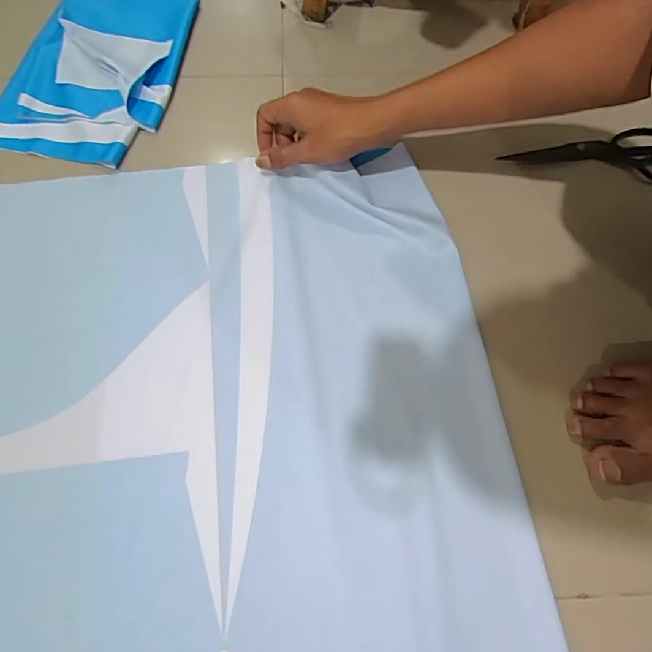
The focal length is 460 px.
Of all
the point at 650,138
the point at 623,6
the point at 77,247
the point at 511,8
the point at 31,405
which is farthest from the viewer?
the point at 511,8

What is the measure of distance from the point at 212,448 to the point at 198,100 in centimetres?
46.8

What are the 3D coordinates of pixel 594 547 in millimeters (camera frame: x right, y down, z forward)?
(232, 191, 411)

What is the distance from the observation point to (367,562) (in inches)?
15.71

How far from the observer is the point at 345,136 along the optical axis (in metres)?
0.46

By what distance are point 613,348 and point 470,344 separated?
0.481ft

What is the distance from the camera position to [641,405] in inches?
16.71

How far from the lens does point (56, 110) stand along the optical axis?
0.55 meters

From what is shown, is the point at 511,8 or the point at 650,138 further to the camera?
the point at 511,8

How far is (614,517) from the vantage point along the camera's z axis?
419 millimetres

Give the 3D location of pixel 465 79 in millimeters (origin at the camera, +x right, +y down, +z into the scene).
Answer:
(126, -223, 413)

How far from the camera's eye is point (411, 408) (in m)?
0.45

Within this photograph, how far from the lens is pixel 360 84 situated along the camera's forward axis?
0.61m

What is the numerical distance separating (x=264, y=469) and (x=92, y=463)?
155 mm

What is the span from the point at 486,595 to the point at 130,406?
0.35 meters

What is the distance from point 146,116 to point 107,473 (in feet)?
1.34

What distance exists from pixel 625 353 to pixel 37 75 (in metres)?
0.75

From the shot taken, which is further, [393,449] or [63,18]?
[63,18]

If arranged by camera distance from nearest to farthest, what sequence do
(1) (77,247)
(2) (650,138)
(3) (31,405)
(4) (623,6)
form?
(4) (623,6) < (3) (31,405) < (1) (77,247) < (2) (650,138)

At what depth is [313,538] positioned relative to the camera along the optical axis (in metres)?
0.40

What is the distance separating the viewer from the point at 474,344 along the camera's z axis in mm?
468

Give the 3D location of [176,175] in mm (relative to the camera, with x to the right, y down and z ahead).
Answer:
(-173, -175, 531)

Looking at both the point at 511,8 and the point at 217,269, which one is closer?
the point at 217,269
